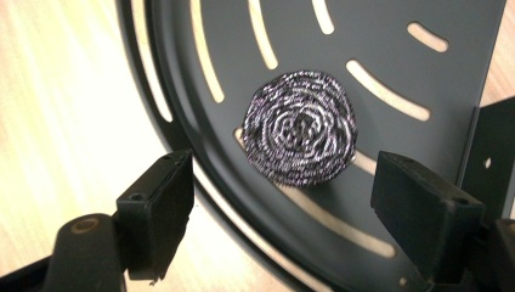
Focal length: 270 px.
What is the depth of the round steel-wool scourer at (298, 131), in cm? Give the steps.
Real span: about 5.7 cm
Edges: (286, 74), (310, 184)
Span in pixels = sqrt((310 - 286)^2 + (184 - 74)^2) = 113 px
Distance from the camera = focal length * real span / span in pixels = 270 * 5.7 / 113 = 13.6 cm
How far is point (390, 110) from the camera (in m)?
0.156
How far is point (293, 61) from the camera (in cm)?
16.7
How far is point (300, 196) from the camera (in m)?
0.162
